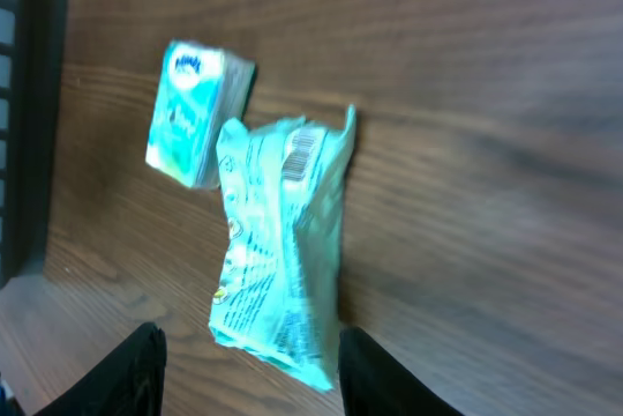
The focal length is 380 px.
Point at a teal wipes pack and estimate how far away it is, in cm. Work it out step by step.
Location: (283, 161)
Edges: (268, 362), (287, 119)
Size in pixels = sqrt((287 - 268)^2 + (362 - 119)^2) = 244 px
Actual size ≈ 11.6 cm
Depth = focal length * actual size / size in pixels = 380 * 11.6 / 244 = 18.1 cm
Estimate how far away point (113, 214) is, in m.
0.313
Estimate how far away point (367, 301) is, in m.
0.176
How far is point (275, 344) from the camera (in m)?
0.167
